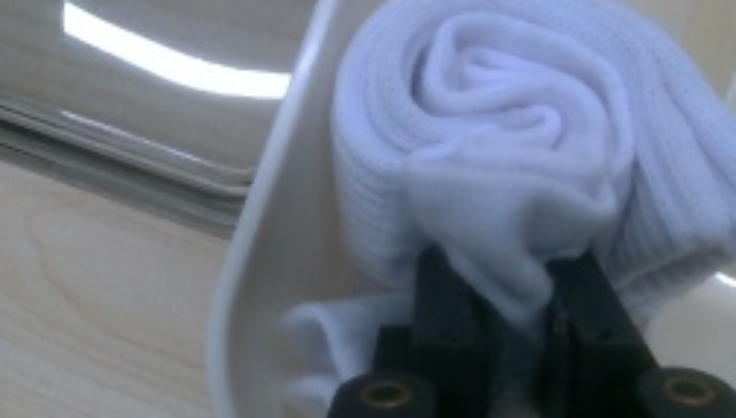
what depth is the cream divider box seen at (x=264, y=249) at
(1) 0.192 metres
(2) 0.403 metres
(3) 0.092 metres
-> (3)
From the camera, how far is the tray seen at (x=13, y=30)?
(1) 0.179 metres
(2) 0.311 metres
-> (1)
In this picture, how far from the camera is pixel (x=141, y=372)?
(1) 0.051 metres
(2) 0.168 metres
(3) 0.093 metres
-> (2)
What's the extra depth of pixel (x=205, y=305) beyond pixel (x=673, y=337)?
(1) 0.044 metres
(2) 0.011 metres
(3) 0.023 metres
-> (3)
